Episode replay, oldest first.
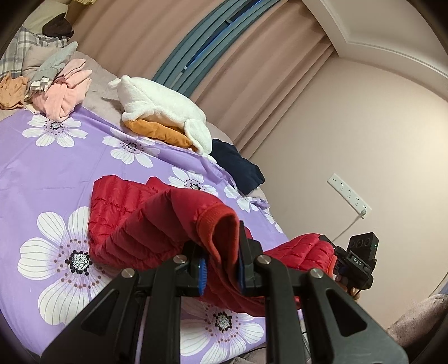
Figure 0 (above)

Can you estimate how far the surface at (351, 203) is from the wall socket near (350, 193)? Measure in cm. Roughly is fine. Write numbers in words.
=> Seven centimetres.
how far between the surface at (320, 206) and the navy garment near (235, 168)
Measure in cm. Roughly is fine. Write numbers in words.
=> Seventy-eight centimetres.
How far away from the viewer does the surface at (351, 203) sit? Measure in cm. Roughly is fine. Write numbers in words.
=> Ninety-nine centimetres.
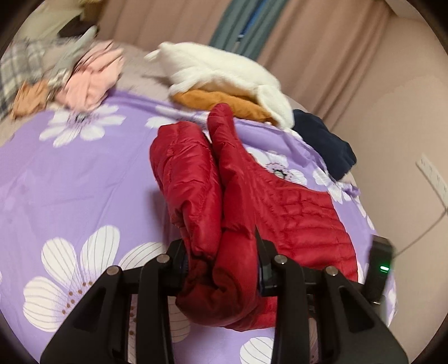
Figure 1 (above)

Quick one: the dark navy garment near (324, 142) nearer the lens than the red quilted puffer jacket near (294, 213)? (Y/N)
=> N.
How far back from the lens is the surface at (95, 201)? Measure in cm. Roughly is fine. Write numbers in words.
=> Twenty-two centimetres.
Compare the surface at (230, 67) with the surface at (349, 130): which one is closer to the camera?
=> The surface at (230, 67).
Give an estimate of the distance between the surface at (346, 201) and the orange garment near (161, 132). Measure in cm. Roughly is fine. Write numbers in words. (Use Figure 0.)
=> One hundred twenty-four centimetres.
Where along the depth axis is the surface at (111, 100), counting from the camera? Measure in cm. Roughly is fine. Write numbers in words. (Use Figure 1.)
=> Forty-three centimetres.
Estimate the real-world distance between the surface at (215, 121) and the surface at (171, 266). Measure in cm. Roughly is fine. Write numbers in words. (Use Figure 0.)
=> One hundred fifty-eight centimetres.
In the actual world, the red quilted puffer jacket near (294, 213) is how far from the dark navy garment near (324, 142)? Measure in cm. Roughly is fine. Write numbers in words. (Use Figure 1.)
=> Forty-four centimetres.
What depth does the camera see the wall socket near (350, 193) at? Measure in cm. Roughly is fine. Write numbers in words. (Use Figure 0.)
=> One hundred one centimetres.
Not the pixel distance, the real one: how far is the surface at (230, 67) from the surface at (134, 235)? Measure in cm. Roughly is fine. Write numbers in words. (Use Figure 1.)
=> Fifty-three centimetres.
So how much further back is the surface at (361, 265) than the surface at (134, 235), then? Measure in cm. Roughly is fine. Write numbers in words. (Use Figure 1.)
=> Twelve centimetres.
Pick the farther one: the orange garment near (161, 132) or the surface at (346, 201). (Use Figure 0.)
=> The surface at (346, 201).
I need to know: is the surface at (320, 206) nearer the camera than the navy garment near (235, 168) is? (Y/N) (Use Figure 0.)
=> N.
